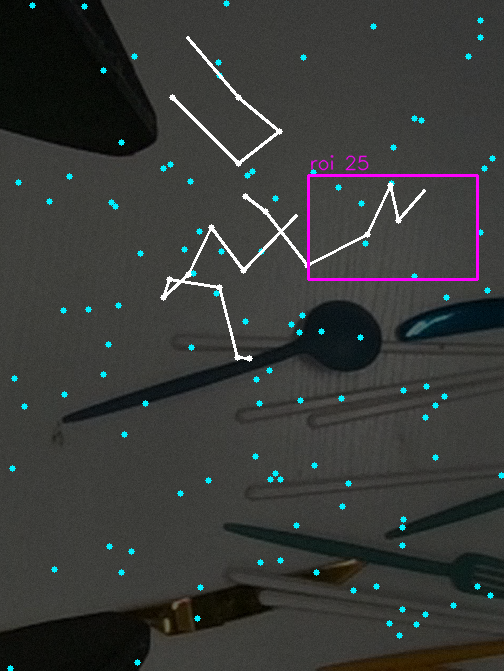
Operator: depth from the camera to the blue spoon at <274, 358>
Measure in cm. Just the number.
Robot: 44.2
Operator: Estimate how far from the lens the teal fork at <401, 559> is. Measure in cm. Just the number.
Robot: 44.5
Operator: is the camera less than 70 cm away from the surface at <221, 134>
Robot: yes
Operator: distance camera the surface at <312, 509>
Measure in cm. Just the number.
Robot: 44.4
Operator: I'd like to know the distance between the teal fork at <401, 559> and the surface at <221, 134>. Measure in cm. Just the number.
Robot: 24.9
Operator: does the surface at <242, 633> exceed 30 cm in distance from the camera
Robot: yes
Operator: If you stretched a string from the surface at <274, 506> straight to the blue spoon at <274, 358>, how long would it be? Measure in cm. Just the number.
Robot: 8.0
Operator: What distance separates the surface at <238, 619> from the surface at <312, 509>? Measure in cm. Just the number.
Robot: 7.2
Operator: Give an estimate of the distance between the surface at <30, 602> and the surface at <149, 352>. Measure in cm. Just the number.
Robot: 14.5
